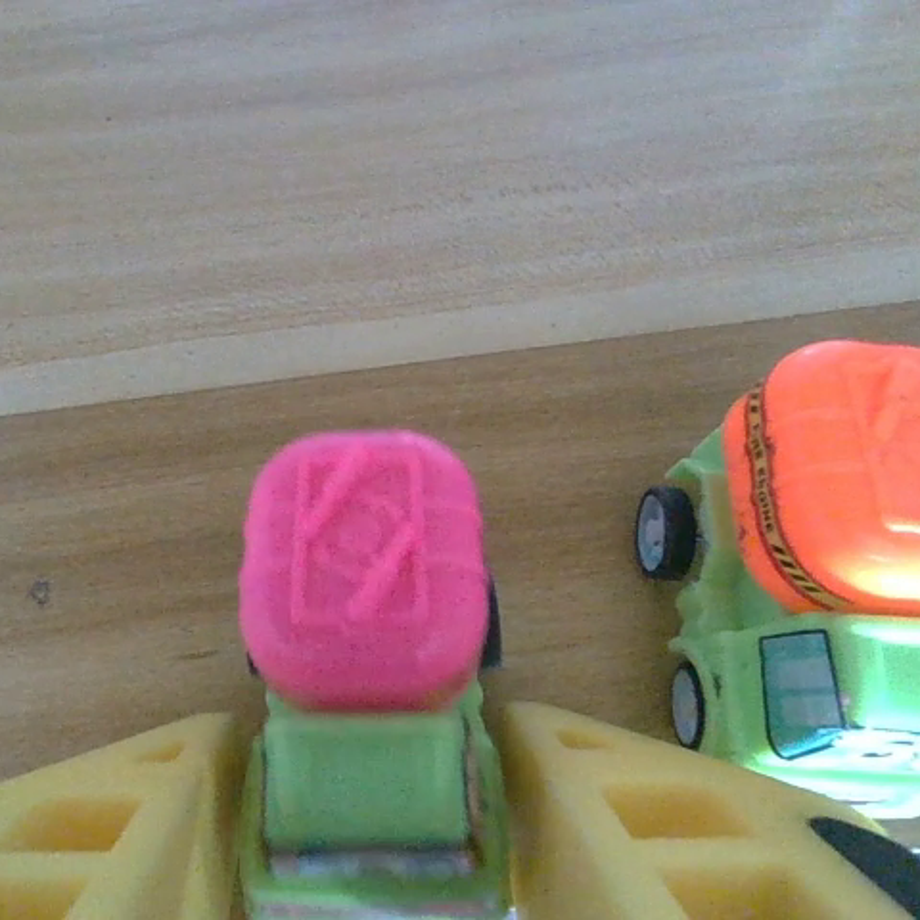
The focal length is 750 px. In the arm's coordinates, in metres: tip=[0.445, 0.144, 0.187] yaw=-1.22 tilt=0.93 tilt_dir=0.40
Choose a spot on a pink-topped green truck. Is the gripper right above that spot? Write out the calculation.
Pink-topped green truck: pixel (365, 575)
Going straight down, the gripper lands at: (371, 744)
Gap right in the image ≈ 0.001 m
Gap up in the image ≈ 0.011 m
Image right, in the arm's axes = (cos(yaw), sin(yaw)) = (cos(-1.22), sin(-1.22)) = (0.344, -0.939)
Image up, in the arm's axes = (-sin(yaw), cos(yaw)) = (0.939, 0.344)
Move = gap right × image right + gap up × image up = 0.001 × (0.344, -0.939) + 0.011 × (0.939, 0.344) = (0.011, 0.003) m
Goal = tip + move = (0.445, 0.144) + (0.011, 0.003) = (0.456, 0.147) m
Length of the move = √(0.011² + 0.003²) = 0.011 m
Lined up (within 0.02 m)? 0.011 < 0.02, so yes
